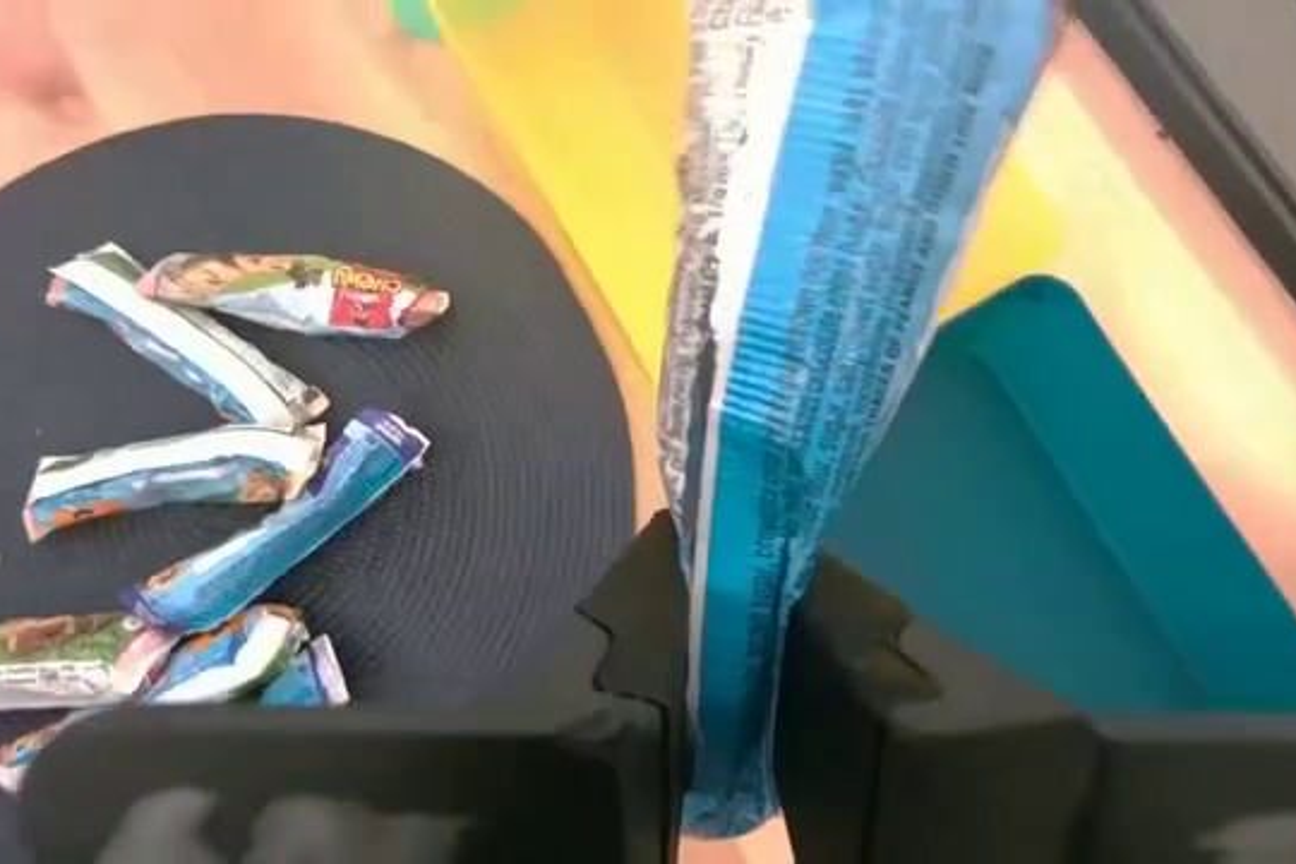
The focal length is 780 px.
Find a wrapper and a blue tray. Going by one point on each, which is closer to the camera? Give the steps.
Wrapper: pixel (234, 464), depth: about 33.4 cm
Blue tray: pixel (1033, 519), depth: about 37.0 cm
Depths: 33.4 < 37.0
Closer to the camera: wrapper
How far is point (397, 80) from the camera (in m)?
0.406
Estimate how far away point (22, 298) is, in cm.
37.1
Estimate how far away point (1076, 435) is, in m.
0.354
